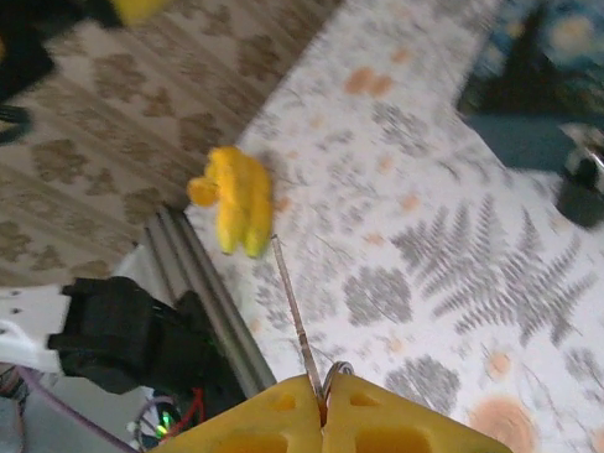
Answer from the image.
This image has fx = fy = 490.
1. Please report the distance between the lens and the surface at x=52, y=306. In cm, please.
39.7 cm
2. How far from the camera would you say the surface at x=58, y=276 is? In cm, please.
73.6 cm
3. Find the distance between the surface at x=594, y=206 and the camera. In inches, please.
11.1 in
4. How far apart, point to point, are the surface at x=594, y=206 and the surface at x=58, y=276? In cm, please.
71.2 cm
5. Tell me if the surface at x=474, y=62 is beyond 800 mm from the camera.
No
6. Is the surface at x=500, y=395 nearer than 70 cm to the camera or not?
Yes
